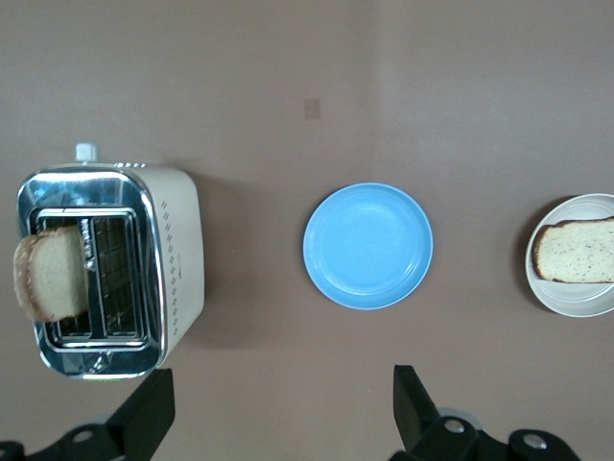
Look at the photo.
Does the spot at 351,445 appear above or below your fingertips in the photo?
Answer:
Below
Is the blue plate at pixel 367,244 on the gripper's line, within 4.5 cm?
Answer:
No
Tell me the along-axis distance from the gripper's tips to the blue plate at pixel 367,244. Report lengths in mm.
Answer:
424 mm
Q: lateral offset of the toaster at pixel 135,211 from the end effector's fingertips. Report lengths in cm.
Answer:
17.8 cm to the left
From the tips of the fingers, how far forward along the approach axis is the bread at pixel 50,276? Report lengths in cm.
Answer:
22.4 cm
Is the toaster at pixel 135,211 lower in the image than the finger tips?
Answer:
No
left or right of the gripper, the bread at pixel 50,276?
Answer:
Left
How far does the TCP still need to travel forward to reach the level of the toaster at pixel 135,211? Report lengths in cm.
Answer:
24.2 cm
